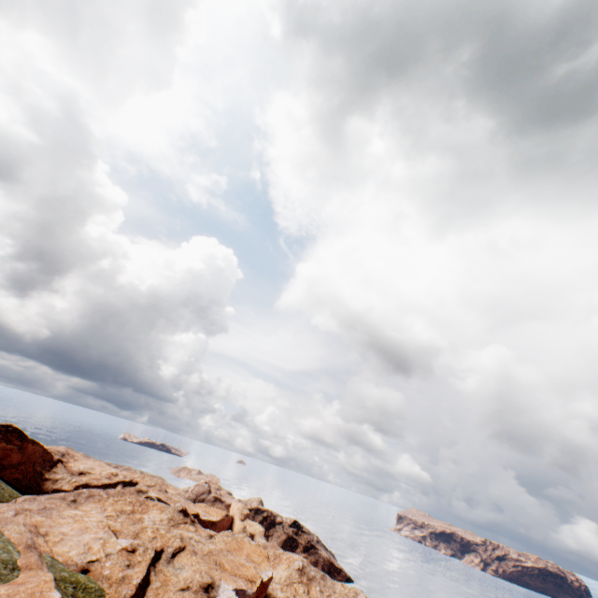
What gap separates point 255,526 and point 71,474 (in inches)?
1830

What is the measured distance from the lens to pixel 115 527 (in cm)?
4481

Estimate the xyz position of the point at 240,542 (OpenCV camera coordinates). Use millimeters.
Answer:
(-10052, 41899, 51469)

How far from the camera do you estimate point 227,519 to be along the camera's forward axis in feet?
251

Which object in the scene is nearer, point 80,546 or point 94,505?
point 80,546

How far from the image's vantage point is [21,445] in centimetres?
5406

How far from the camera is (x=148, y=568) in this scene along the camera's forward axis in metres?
35.4

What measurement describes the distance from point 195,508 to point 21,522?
164 ft

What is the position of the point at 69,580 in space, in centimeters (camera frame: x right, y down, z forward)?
(-2214, 2719, 2886)

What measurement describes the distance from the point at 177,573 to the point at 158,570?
91.3 inches

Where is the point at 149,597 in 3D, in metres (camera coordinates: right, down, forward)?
(-16.46, 32.98, 33.03)

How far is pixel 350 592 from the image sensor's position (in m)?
58.0

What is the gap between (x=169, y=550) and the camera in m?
40.3

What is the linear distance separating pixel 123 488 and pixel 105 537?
36362 mm

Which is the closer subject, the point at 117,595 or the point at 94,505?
the point at 117,595

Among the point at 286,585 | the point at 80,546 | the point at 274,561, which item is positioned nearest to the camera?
the point at 80,546

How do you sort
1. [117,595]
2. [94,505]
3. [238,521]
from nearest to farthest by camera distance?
[117,595] < [94,505] < [238,521]

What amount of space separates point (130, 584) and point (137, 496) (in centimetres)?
3152

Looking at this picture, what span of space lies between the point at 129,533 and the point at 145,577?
11.1 metres

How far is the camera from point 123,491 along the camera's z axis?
58.6m

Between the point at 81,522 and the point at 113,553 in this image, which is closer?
the point at 113,553

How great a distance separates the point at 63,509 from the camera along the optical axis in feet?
138

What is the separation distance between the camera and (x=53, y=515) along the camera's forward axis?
1551 inches
